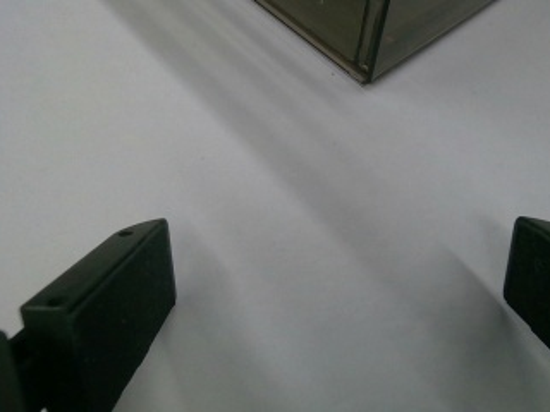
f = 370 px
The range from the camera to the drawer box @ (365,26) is 12 centimetres.
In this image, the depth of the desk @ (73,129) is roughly 13 centimetres.
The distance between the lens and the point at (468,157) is 12 centimetres.
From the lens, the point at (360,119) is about 13 centimetres away.
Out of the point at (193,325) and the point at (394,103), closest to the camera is the point at (193,325).
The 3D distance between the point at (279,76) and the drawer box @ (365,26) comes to 4 centimetres.
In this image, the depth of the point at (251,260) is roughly 11 centimetres.
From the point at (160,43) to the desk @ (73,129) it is 5 centimetres.
